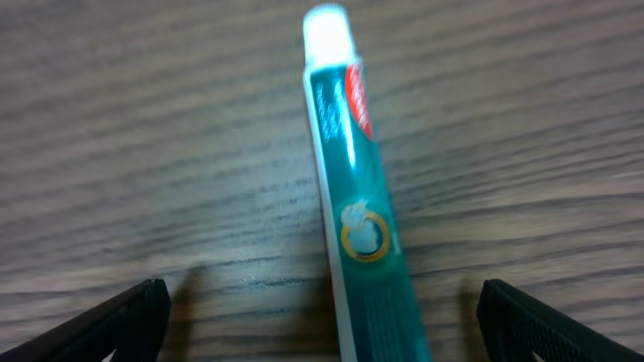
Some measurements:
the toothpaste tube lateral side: right
